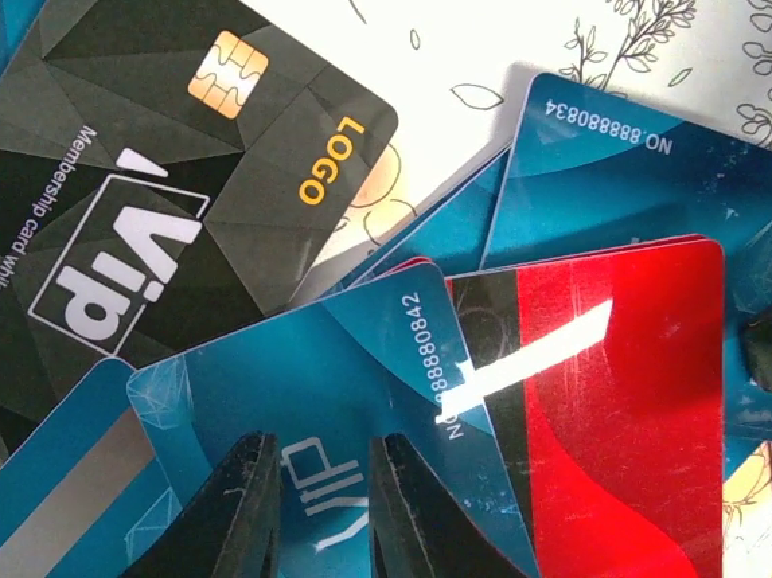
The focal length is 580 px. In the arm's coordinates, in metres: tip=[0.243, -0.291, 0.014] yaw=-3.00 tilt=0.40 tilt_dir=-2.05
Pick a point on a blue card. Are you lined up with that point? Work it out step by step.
Blue card: pixel (327, 377)
Spot straight below the gripper: (325, 461)
Error right in the picture ~ 0.001 m
Error up in the picture ~ 0.014 m
Picture right, in the arm's axes = (cos(yaw), sin(yaw)) = (cos(-3.00), sin(-3.00)) = (-0.990, -0.141)
Picture up, in the arm's axes = (-sin(yaw), cos(yaw)) = (0.141, -0.990)
Move = error right * picture right + error up * picture up = 0.001 * (-0.990, -0.141) + 0.014 * (0.141, -0.990) = (0.001, -0.014) m
Goal = tip + move = (0.243, -0.291) + (0.001, -0.014) = (0.244, -0.305) m
Distance to move = sqrt(0.001**2 + (-0.014)**2) = 0.014 m
Lined up (within 0.02 m)? 0.014 < 0.02, so yes
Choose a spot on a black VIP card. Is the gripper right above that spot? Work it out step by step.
Black VIP card: pixel (172, 148)
Spot straight below the gripper: (325, 461)
Error right in the picture ~ -0.022 m
Error up in the picture ~ 0.052 m
Picture right, in the arm's axes = (cos(yaw), sin(yaw)) = (cos(-3.00), sin(-3.00)) = (-0.990, -0.141)
Picture up, in the arm's axes = (-sin(yaw), cos(yaw)) = (0.141, -0.990)
Move = error right * picture right + error up * picture up = -0.022 * (-0.990, -0.141) + 0.052 * (0.141, -0.990) = (0.029, -0.048) m
Goal = tip + move = (0.243, -0.291) + (0.029, -0.048) = (0.272, -0.339) m
Distance to move = sqrt(0.029**2 + (-0.048)**2) = 0.056 m
Lined up (within 0.02 m)? 0.056 >= 0.02, so no
